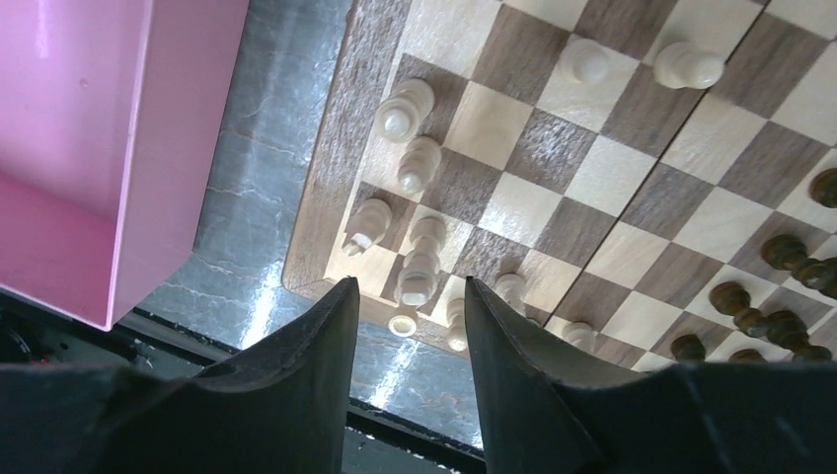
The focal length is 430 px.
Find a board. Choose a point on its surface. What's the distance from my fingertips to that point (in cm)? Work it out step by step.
Where the fingertips would meet: at (410, 288), depth ≈ 14.9 cm
Board: at (592, 158), depth ≈ 18.6 cm
Ahead = object depth − fingertip depth = 18.6 − 14.9 = 3.7 cm
Right of the fingertips ≈ 7.9 cm
Down from the fingertips ≈ -5.2 cm
Total distance = √(ahead² + right² + down²) = √(3.7² + 7.9² + (-5.2)²) = 10.2 cm
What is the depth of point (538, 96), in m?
0.18
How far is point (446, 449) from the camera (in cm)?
33.3
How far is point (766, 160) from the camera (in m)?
0.18
